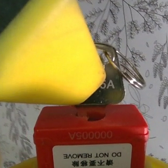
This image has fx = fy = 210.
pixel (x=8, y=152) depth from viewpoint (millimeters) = 288
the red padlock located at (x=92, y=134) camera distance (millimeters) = 66
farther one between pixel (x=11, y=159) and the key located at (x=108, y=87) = pixel (x=11, y=159)
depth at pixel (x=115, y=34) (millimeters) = 226
